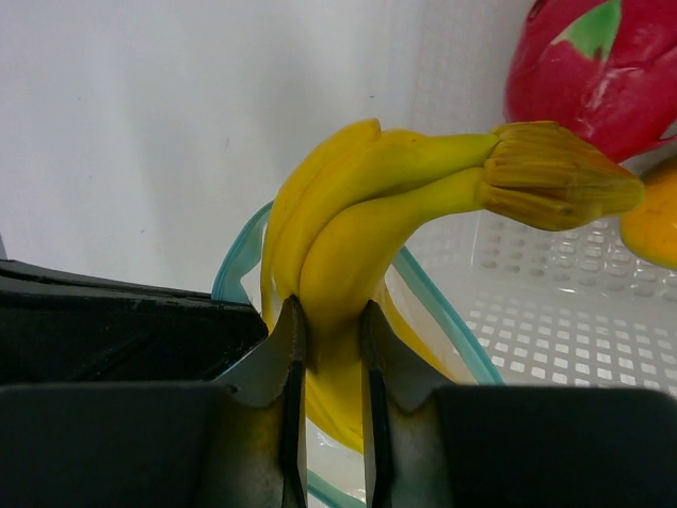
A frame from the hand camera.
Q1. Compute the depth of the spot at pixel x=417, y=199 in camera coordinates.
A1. I'd estimate 12.1 cm.

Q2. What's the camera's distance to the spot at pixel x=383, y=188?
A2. 12.4 cm from the camera.

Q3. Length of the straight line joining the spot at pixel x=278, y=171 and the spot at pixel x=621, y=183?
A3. Straight line: 29.9 cm.

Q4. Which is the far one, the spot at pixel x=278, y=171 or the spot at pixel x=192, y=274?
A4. Farther: the spot at pixel x=192, y=274

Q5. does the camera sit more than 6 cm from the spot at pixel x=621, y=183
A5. yes

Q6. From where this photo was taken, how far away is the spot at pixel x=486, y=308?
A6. Somewhere near 30.3 cm.

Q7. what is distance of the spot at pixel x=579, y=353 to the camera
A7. 27.9 cm or so.

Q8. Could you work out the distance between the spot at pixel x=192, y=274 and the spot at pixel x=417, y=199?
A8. Close to 37.4 cm.

